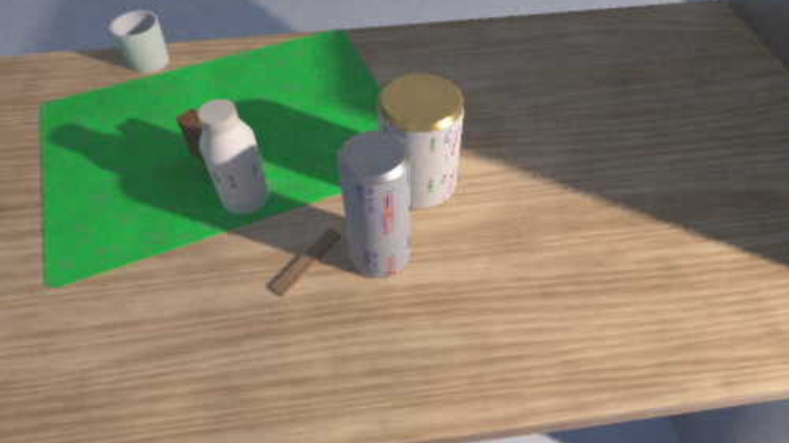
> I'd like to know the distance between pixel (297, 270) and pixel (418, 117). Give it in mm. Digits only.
170
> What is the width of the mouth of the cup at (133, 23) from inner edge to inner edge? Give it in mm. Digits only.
48
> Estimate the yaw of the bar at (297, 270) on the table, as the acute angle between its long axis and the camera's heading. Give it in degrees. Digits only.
38
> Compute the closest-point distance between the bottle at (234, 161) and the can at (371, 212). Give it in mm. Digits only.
100
